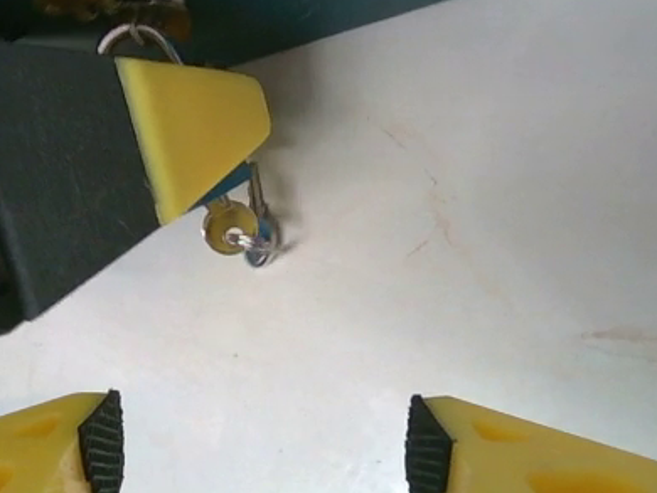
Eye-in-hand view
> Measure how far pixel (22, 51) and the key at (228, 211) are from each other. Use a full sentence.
The distance of pixel (22, 51) from the key at (228, 211) is about 0.065 meters.
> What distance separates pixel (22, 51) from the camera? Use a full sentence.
The scene depth at pixel (22, 51) is 0.121 meters.
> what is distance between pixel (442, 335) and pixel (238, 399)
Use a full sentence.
The actual distance between pixel (442, 335) and pixel (238, 399) is close to 0.068 meters.
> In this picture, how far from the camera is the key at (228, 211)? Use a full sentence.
From where the picture was taken, the key at (228, 211) is about 0.169 meters away.
